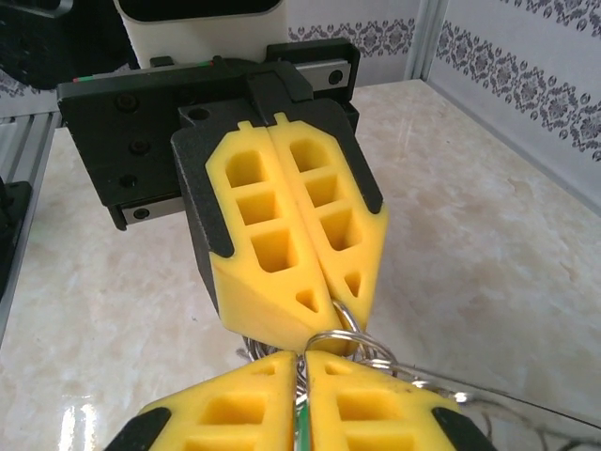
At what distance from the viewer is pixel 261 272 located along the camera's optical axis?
89 millimetres

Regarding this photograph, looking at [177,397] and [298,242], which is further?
[298,242]

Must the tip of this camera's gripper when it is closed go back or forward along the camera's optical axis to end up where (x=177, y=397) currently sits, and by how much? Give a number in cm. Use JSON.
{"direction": "back", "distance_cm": 2.6}

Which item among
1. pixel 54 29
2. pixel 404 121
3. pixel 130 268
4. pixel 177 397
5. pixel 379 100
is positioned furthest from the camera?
pixel 379 100

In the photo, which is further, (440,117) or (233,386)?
(440,117)

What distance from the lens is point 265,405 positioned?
6.6 cm

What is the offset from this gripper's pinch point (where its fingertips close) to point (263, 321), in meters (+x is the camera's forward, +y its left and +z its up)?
(0.003, 0.010, 0.011)

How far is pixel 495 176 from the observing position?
54.4 centimetres

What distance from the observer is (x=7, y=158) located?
1.812ft

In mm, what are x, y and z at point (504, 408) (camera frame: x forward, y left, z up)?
(312, -174, -153)

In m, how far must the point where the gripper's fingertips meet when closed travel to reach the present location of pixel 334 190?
0.049

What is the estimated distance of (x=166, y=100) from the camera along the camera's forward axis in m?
0.108

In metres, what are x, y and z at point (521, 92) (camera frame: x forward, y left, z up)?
(0.605, -0.366, 0.227)

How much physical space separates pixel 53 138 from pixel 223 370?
503 millimetres

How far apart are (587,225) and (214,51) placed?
53.4 centimetres

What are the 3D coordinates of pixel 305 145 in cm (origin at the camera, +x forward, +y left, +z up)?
(10.7, -0.1, 2.4)

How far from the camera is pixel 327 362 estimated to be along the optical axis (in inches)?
3.22

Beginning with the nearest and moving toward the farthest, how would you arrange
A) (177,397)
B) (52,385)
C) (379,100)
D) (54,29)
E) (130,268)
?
1. (177,397)
2. (54,29)
3. (52,385)
4. (130,268)
5. (379,100)

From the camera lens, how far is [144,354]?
339 millimetres

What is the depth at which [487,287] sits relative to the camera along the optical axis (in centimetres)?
40.1

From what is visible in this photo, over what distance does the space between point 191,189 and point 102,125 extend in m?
0.037

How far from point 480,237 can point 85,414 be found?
1.478 feet

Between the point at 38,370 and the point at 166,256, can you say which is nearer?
the point at 38,370

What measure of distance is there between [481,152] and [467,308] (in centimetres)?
31.4

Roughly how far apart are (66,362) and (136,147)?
308mm

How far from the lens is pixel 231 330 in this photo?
10.9 centimetres

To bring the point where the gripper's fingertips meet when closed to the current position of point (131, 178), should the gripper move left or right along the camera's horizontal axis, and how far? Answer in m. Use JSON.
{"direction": "left", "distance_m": 0.058}
